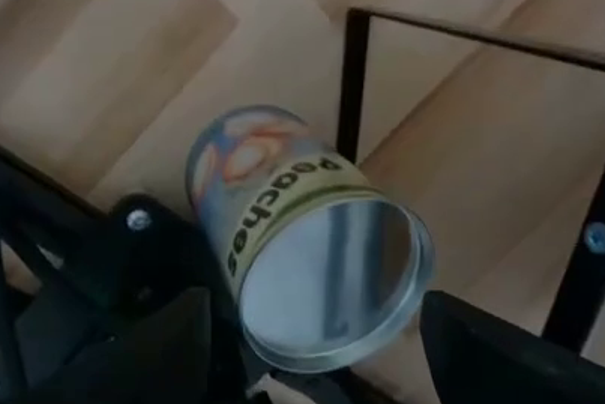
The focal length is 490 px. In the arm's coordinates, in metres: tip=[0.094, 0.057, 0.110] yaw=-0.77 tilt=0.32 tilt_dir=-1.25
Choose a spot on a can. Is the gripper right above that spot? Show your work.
Can: pixel (325, 250)
Going straight down, the gripper lands at: (273, 225)
Offset right in the image ≈ 0.018 m
Offset up in the image ≈ -0.011 m
Image right, in the arm's axes = (cos(yaw), sin(yaw)) = (cos(-0.77), sin(-0.77)) = (0.718, -0.696)
Image up, in the arm's axes = (-sin(yaw), cos(yaw)) = (0.696, 0.718)
Move = offset right * image right + offset up * image up = 0.018 * (0.718, -0.696) + (-0.011) * (0.696, 0.718) = (0.005, -0.020) m
Goal = tip + move = (0.094, 0.057) + (0.005, -0.020) = (0.099, 0.037) m
Length of the move = sqrt(0.005^2 + (-0.020)^2) = 0.021 m
Lined up (within 0.02 m)? 0.021 >= 0.02, so no
